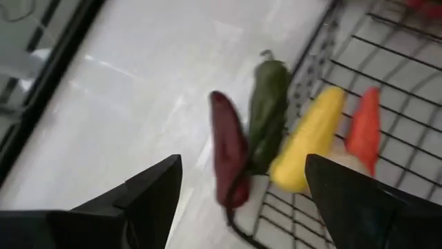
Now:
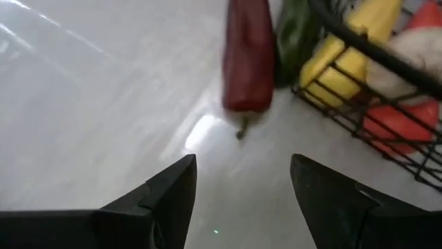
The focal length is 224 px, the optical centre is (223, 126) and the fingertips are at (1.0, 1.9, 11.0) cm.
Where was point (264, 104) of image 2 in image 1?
[242, 201]
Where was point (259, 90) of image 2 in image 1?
[237, 192]
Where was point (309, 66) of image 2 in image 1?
[274, 164]
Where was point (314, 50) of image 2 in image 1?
[277, 151]
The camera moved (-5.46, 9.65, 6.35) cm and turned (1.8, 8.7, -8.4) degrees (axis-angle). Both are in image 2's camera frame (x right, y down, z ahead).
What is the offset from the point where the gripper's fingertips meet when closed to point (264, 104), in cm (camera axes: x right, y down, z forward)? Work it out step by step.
In image 1: (242, 201)
Lens distortion: small
Corrected for the turn = (242, 201) rotated by (-1.8, -8.7, 8.4) degrees = (196, 209)
Disparity in y = 209 − 104 = 105 px
Pixels from centre = 209 − 126 = 83 px
Depth = (focal length × move down − pixels from centre × move ahead) / disparity = (224 × 9.65 − 83 × 6.35) / 105 = (2161.6 − 527.05) / 105 = 1634.55 / 105 = 15.6 cm
Right of the camera = (x − centre x) × depth / focal length = (264 − 223) × 15.6 / 224 = 2.9 cm
Down from the camera = (y − centre y) × depth / focal length = (104 − 126) × 15.6 / 224 = -1.5 cm
Offset = (right, down, depth) − fingertips = (2.9, -1.5, 15.6) − (1.0, 1.9, 11.0) = (1.9, -3.4, 4.6) cm
Between the fingers? no
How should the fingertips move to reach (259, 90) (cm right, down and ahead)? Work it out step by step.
In image 1: (237, 192)
Lens distortion: small
Corrected for the turn = (237, 192) rotated by (-1.8, -8.7, 8.4) degrees = (193, 199)
Disparity in y = 199 − 90 = 109 px
Pixels from centre = 199 − 126 = 73 px
Depth = (focal length × move down − pixels from centre × move ahead) / disparity = (224 × 9.65 − 73 × 6.35) / 109 = (2161.6 − 463.55) / 109 = 1698.05 / 109 = 15.6 cm
Right of the camera = (x − centre x) × depth / focal length = (259 − 223) × 15.6 / 224 = 2.5 cm
Down from the camera = (y − centre y) × depth / focal length = (90 − 126) × 15.6 / 224 = -2.5 cm
Offset = (right, down, depth) − fingertips = (2.5, -2.5, 15.6) − (1.0, 1.9, 11.0) = (1.5, -4.4, 4.6) cm
Between the fingers? no
